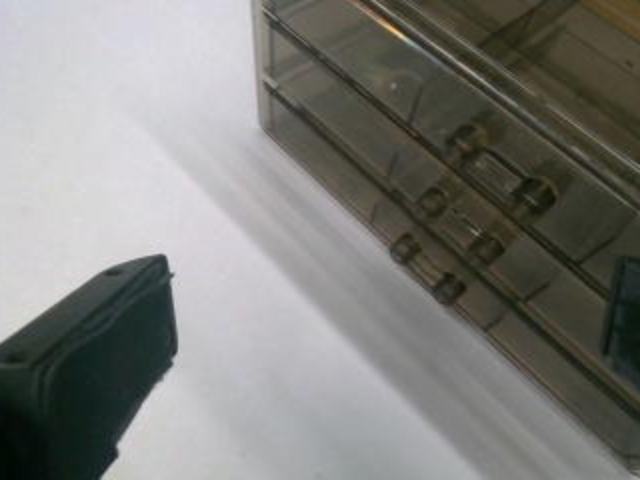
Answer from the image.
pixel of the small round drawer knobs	(x=485, y=249)
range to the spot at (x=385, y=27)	13.2cm
